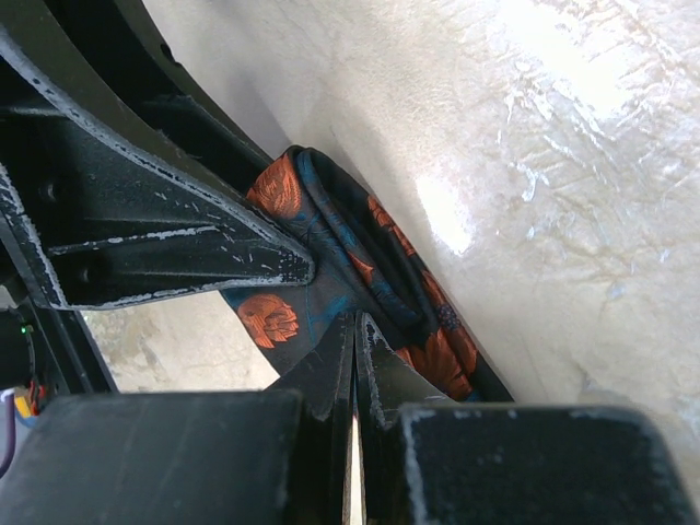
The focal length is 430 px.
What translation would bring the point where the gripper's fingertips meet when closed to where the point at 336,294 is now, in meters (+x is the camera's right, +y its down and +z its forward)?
(-0.006, -0.009, 0.002)

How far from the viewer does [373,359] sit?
4.04 inches

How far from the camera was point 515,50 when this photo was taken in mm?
137

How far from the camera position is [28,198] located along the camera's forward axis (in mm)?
113

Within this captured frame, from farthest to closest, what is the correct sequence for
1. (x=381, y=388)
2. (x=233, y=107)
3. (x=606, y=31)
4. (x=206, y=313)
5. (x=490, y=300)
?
(x=206, y=313), (x=233, y=107), (x=490, y=300), (x=606, y=31), (x=381, y=388)

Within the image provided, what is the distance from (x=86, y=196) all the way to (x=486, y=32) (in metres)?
0.136

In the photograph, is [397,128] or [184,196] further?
[397,128]

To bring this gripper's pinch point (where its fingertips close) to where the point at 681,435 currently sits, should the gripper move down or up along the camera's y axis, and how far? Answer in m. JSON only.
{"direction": "down", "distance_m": 0.031}

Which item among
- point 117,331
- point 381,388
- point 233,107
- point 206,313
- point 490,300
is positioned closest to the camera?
point 381,388

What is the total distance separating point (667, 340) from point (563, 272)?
0.034 meters

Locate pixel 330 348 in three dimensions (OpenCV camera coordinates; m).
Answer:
(-0.007, 0.020, 0.111)

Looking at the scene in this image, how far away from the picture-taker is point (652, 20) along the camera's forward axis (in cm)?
11.7

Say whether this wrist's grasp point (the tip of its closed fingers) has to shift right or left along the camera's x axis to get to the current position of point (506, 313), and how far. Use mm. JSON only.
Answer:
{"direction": "right", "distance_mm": 53}

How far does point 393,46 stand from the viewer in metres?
0.160

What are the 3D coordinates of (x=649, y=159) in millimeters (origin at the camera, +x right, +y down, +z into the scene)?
(83, -31, 121)

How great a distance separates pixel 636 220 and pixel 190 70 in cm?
21.5

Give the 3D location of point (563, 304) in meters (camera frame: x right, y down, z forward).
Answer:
(0.066, 0.011, 0.138)

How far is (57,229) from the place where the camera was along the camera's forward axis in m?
0.124

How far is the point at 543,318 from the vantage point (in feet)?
0.467

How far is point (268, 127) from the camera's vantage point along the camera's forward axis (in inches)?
7.80

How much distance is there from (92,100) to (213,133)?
0.048m

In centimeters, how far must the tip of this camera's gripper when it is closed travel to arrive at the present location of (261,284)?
3.5

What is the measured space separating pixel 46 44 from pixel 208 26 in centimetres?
13.3

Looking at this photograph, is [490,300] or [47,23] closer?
[47,23]

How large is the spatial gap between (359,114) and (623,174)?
0.317ft

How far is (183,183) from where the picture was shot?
0.404ft

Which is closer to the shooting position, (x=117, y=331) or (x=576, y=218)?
(x=576, y=218)
